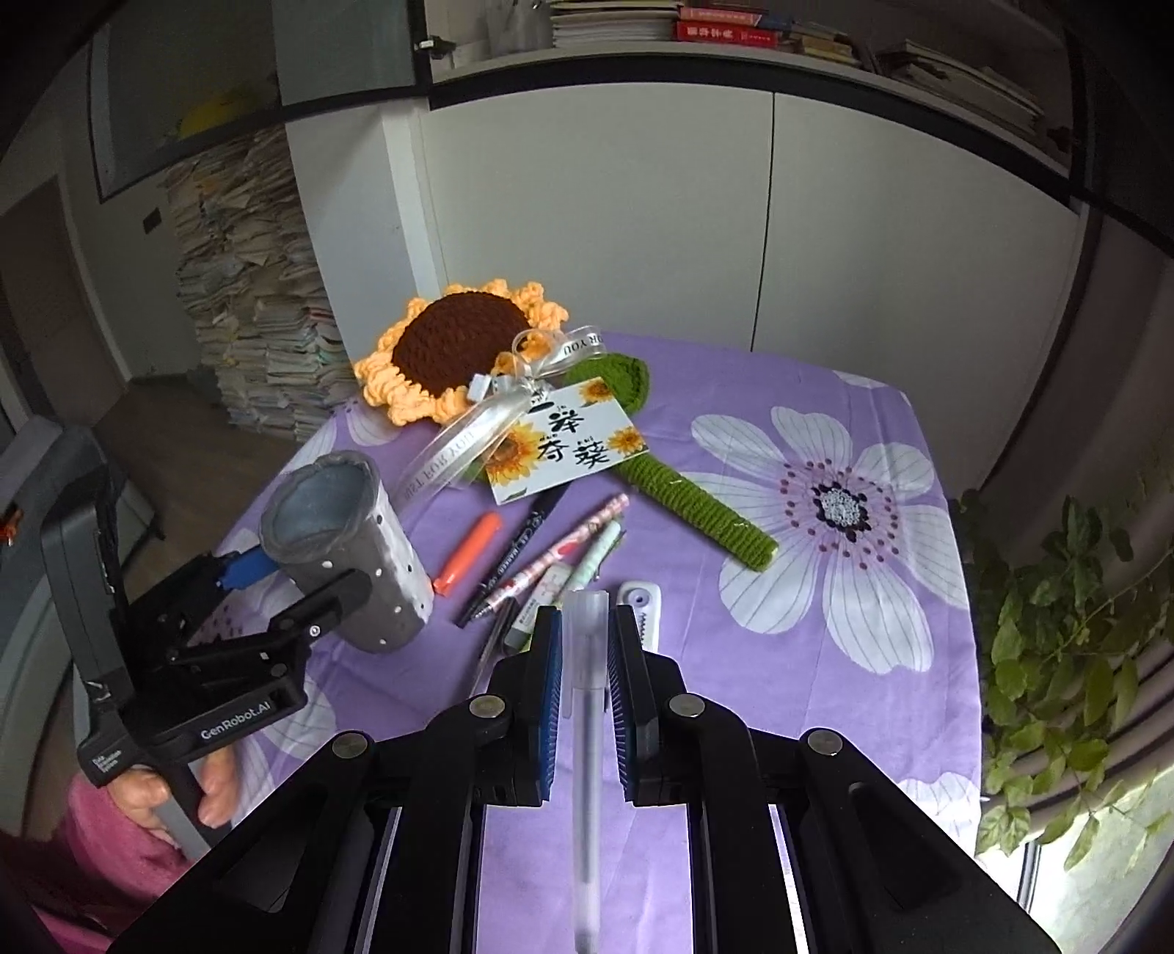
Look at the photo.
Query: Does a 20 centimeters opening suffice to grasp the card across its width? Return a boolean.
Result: True
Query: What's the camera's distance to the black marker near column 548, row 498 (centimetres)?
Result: 31.2
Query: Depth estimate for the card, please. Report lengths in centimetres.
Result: 32.1
